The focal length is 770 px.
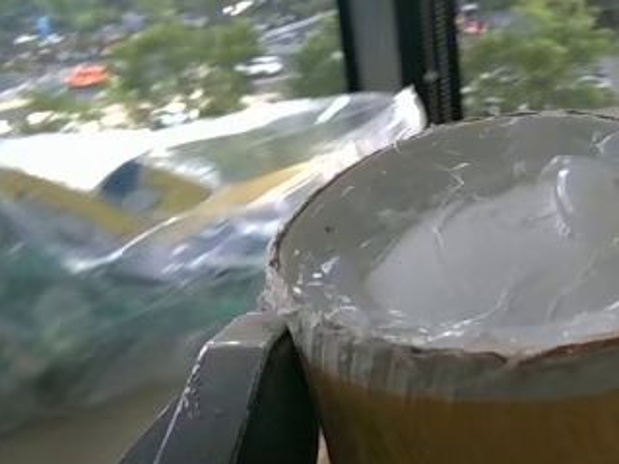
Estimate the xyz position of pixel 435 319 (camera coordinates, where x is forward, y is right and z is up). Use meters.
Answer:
(0.073, 0.012, -0.008)

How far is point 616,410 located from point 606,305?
10 mm

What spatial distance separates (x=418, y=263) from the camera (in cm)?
8.4

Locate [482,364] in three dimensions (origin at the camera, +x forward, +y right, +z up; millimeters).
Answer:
(63, 15, -11)

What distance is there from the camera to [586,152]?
0.096 meters

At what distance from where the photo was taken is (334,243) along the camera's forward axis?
90mm

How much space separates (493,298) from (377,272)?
1.4 centimetres

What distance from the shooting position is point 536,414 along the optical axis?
63 millimetres

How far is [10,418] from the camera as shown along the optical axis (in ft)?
0.990

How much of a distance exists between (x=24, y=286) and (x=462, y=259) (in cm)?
25.8

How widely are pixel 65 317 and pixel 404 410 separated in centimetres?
26.2

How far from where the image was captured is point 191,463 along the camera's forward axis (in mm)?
68

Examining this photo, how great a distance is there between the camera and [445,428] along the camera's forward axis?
0.067 m

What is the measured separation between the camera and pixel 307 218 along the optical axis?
3.76 inches

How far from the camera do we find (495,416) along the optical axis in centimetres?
6.5

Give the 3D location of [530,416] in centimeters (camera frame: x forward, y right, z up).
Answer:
(6.3, 1.9, -1.6)
